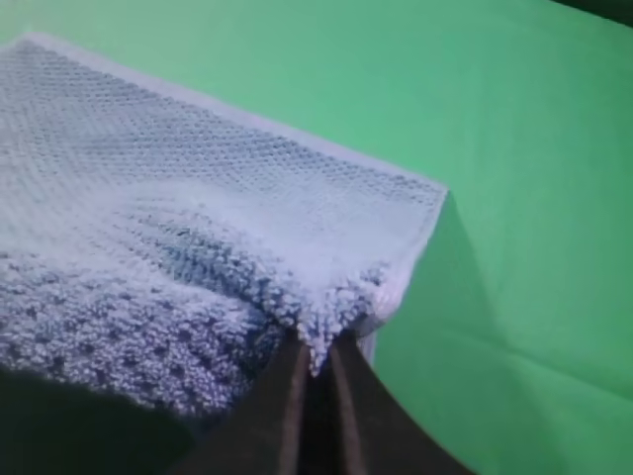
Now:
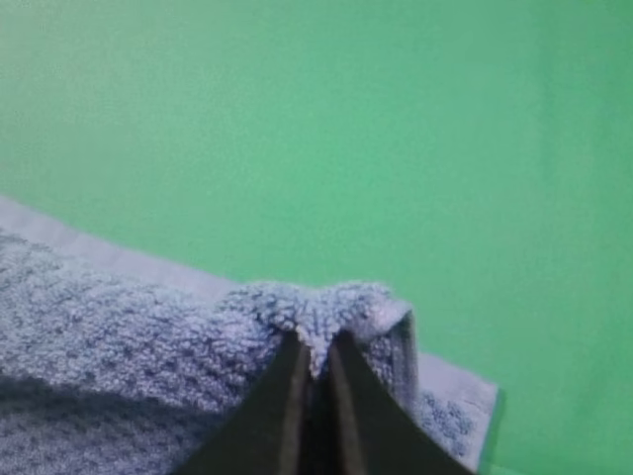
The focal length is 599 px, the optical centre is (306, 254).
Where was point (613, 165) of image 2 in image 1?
[523, 150]
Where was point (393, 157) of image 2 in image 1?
[381, 132]
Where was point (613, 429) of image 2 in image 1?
[508, 304]
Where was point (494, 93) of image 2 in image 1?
[449, 99]
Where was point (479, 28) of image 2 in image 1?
[443, 58]
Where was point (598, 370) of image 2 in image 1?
[501, 269]
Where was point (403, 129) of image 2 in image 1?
[388, 115]
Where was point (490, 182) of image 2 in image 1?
[442, 153]
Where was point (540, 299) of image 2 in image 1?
[468, 225]
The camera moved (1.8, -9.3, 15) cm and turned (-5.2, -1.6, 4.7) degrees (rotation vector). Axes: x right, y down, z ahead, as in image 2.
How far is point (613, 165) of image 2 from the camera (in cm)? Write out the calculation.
In image 1: (523, 150)
Lens distortion: small
Without the rotation = (523, 150) rotated by (5.2, 1.6, -4.7) degrees = (535, 73)
Disparity in y = 73 - 165 = -92 px
Pixels from centre = 73 - 254 = -181 px
Depth = (focal length × move down - pixels from centre × move ahead) / disparity = (599 × (-9.3) - (-181) × 15) / (-92) = (-5570.7 - (-2715)) / (-92) = -2855.7 / (-92) = 31.0 cm
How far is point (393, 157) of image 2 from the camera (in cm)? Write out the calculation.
In image 1: (381, 132)
Lens distortion: small
Without the rotation = (381, 132) rotated by (5.2, 1.6, -4.7) degrees = (387, 67)
Disparity in y = 67 - 157 = -90 px
Pixels from centre = 67 - 254 = -187 px
Depth = (focal length × move down - pixels from centre × move ahead) / disparity = (599 × (-9.3) - (-187) × 15) / (-90) = (-5570.7 - (-2805)) / (-90) = -2765.7 / (-90) = 30.7 cm
